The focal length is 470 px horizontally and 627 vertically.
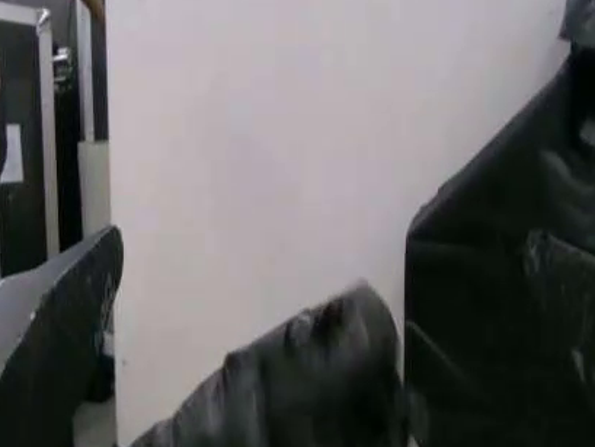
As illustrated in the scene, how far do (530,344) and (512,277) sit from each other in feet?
0.15

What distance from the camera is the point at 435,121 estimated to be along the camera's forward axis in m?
0.48

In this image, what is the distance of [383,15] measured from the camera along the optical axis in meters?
0.51

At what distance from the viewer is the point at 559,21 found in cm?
40.9

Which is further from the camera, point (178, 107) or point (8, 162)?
point (8, 162)

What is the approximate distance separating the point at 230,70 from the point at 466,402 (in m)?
0.42

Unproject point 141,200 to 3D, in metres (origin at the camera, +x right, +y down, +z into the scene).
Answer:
(-0.264, -0.029, 0.789)

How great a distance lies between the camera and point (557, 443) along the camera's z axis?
15.84 inches

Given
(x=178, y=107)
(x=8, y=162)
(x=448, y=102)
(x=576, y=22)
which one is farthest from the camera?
(x=8, y=162)

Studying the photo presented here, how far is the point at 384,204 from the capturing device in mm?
518

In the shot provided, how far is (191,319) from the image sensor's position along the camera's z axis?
731 mm

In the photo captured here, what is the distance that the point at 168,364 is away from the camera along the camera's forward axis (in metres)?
0.78

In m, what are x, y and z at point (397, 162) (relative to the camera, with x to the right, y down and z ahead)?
(0.105, -0.048, 0.506)

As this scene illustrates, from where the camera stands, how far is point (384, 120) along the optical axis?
512 millimetres

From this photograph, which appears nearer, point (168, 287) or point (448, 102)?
point (448, 102)

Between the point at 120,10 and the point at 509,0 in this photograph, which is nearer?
the point at 509,0

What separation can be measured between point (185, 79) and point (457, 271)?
0.45m

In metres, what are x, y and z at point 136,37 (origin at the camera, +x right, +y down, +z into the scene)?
(-0.266, -0.229, 0.767)

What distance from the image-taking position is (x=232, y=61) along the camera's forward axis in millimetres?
642

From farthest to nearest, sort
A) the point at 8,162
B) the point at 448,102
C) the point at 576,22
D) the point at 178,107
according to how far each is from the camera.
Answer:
the point at 8,162 > the point at 178,107 > the point at 448,102 > the point at 576,22

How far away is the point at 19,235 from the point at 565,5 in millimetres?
1194

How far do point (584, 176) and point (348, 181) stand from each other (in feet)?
0.76

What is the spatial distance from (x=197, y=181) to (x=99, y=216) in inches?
22.03
